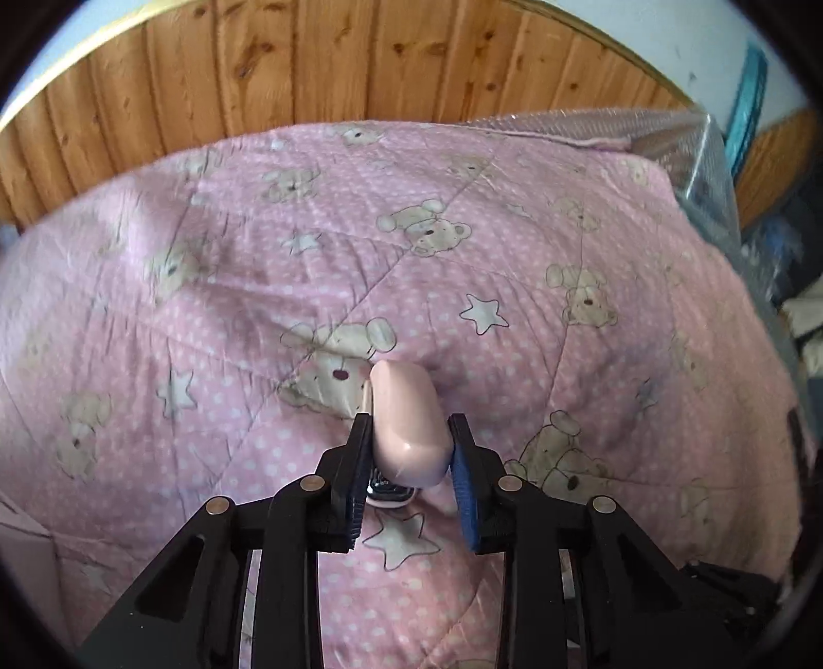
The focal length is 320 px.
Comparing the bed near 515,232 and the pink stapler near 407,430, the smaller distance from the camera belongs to the pink stapler.
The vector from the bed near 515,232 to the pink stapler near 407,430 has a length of 0.20 meters.
